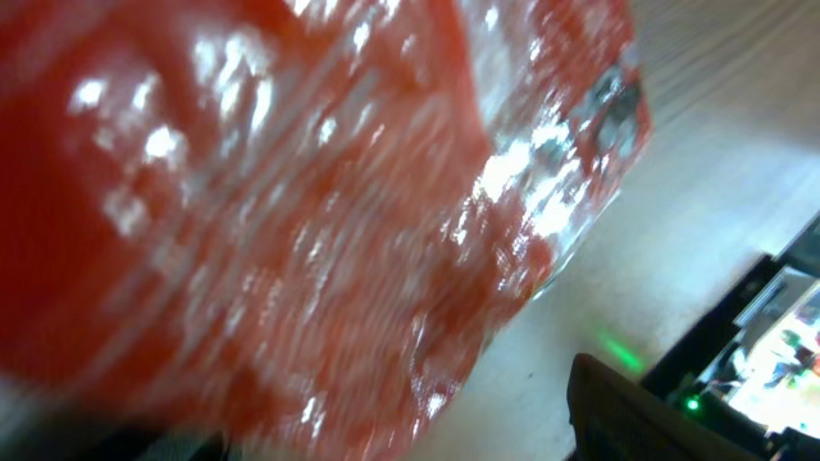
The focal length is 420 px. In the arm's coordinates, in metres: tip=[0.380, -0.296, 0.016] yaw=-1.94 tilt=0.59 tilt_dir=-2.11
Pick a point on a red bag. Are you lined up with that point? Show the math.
Red bag: at (311, 174)
Where the gripper would land: (358, 317)
Gap right in the picture ~ -0.008 m
Gap up in the picture ~ 0.044 m
Picture right, in the arm's axes = (cos(yaw), sin(yaw)) = (cos(-1.94), sin(-1.94)) = (-0.361, -0.933)
Picture up, in the arm's axes = (-sin(yaw), cos(yaw)) = (0.933, -0.361)
Move = gap right * picture right + gap up * picture up = -0.008 * (-0.361, -0.933) + 0.044 * (0.933, -0.361) = (0.044, -0.008) m
New position = tip + move = (0.380, -0.296) + (0.044, -0.008) = (0.424, -0.304) m
Length of the move = sqrt(0.044**2 + (-0.008)**2) = 0.045 m
Lined up (within 0.02 m)? 0.045 >= 0.02, so no
